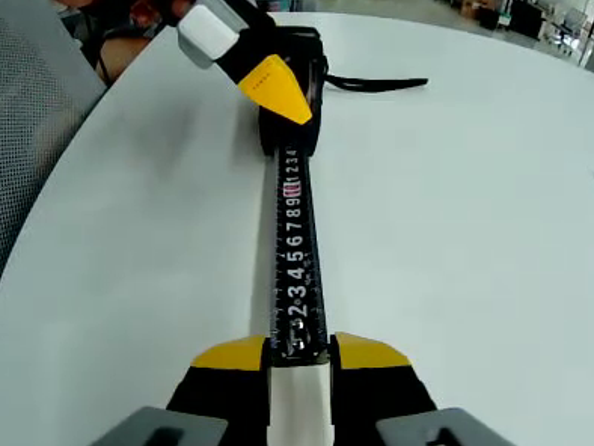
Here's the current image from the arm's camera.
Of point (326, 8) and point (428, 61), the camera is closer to point (428, 61).
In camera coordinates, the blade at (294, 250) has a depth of 151 mm.
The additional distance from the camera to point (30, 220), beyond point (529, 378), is 53 mm.
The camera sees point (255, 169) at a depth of 231 mm.
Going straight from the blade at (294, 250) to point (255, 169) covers 100 mm.
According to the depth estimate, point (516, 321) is 159 mm from the camera.
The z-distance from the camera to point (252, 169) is 231 mm.
